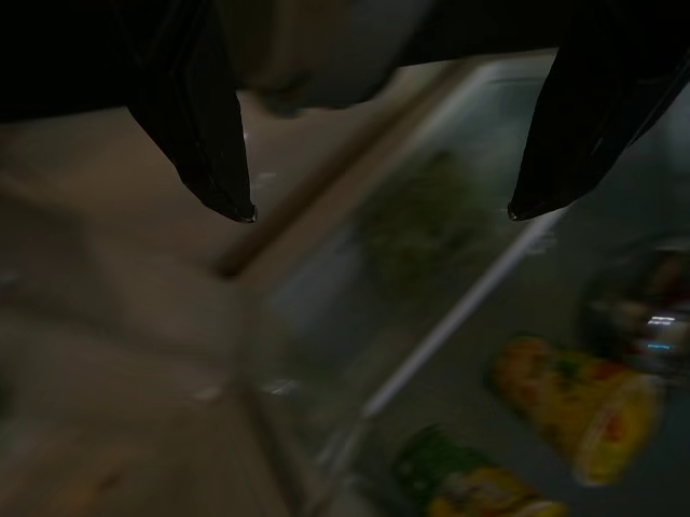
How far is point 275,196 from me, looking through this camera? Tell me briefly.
Estimated at 58 centimeters.
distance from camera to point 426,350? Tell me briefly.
Looks like 33 centimeters.
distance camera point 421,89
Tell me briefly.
Its depth is about 59 centimeters.
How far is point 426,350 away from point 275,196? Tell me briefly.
About 34 centimeters, straight-line.
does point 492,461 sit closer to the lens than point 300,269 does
Yep.
